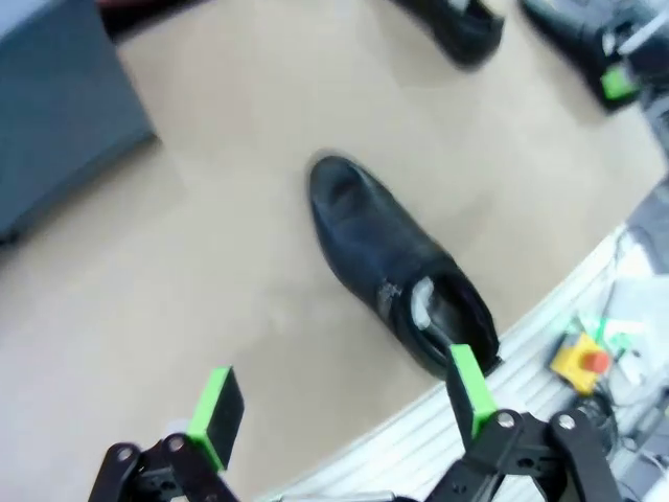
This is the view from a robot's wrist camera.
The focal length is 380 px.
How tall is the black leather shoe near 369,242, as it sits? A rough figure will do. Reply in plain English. It stands 9 cm high.
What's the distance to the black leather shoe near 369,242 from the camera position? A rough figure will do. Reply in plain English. It's about 34 cm away.
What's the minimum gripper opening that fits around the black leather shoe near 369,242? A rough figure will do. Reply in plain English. Maybe 8 cm.
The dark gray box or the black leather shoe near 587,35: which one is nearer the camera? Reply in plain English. The dark gray box, it seems.
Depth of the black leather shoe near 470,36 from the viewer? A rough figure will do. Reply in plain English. It's 40 cm away.
